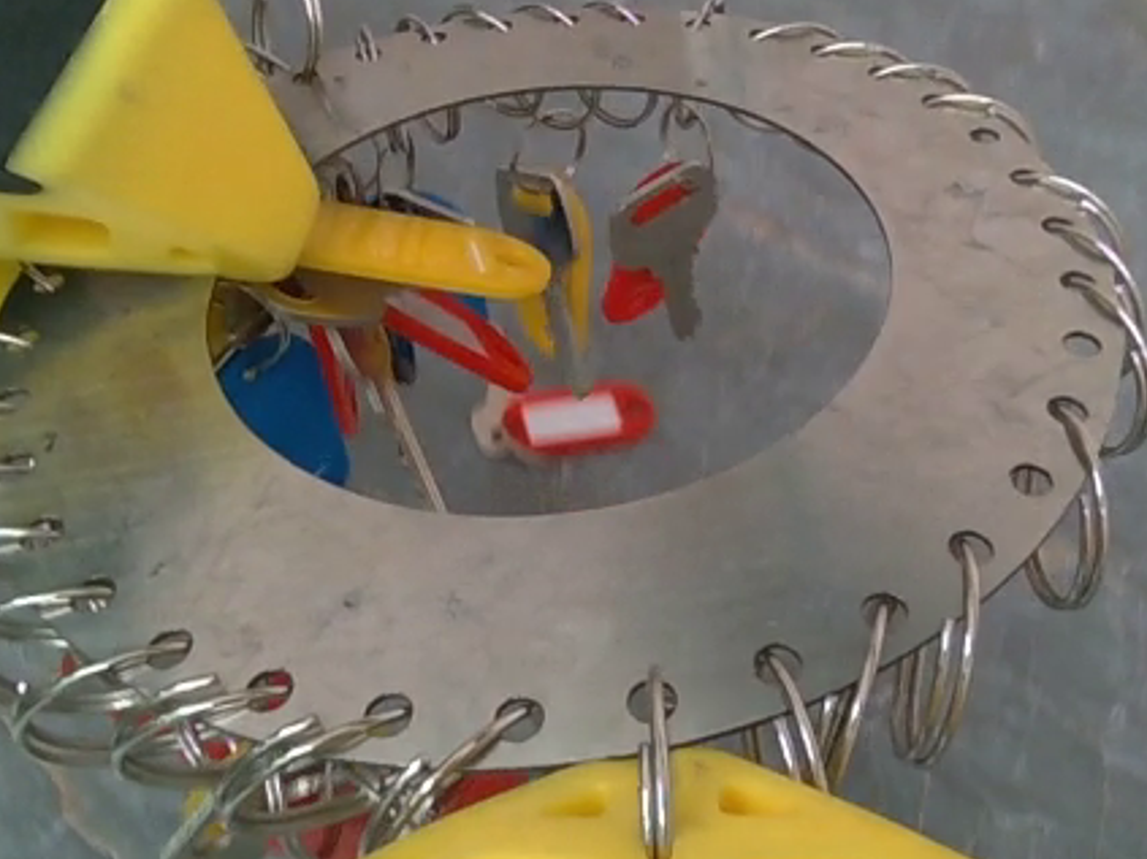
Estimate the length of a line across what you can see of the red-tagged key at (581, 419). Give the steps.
Actual size ≈ 4.8 cm
Edges: (506, 432), (653, 408)
Size in the image = √((653 − 506)² + (432 − 408)²) = 149 px
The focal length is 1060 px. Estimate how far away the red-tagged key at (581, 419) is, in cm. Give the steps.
Distance from the camera = focal length × actual size / size in the image = 1060 × 4.8 / 149 = 34.1 cm
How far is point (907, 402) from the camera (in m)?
0.116
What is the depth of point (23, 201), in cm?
11.2
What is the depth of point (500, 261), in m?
0.158
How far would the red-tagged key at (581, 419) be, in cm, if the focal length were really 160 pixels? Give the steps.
Distance from the camera = focal length × actual size / size in the image = 160 × 4.8 / 149 = 5.2 cm
